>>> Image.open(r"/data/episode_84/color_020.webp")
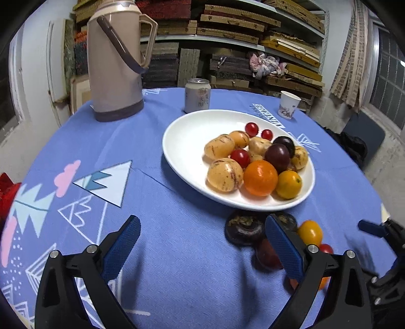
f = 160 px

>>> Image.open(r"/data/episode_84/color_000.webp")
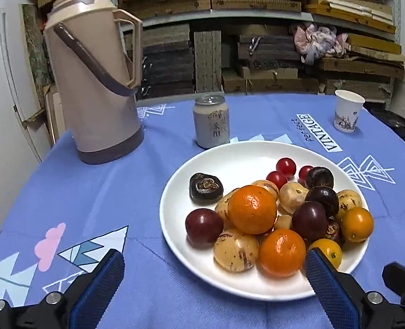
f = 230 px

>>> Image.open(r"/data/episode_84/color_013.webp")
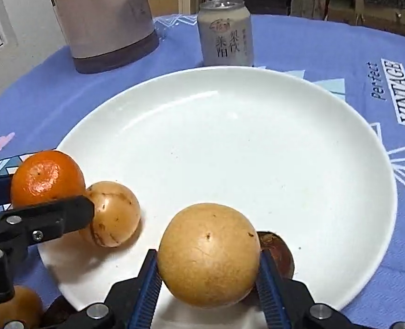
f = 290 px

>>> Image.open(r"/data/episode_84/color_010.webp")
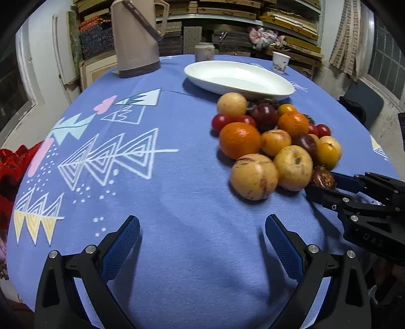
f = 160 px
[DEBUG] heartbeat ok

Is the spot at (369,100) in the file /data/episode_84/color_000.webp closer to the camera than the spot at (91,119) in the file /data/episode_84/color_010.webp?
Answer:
no
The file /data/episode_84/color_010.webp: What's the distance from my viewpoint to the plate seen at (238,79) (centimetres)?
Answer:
34.2 centimeters
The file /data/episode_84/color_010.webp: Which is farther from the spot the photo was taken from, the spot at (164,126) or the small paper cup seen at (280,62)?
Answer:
the small paper cup seen at (280,62)
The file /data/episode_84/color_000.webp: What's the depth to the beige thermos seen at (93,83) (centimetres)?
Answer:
34.6 centimeters
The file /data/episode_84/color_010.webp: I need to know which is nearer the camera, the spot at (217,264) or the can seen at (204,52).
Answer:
the spot at (217,264)
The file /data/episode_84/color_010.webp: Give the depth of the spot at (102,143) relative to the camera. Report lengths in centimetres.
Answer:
19.2 centimeters
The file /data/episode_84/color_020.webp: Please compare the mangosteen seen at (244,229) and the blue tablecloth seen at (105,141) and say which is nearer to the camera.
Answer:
the mangosteen
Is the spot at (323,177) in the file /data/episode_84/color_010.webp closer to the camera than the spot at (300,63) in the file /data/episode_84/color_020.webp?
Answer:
yes
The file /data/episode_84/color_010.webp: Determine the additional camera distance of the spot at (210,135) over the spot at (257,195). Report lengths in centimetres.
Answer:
7.2 centimeters
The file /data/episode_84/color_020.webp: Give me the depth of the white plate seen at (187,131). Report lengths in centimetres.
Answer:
27.8 centimeters
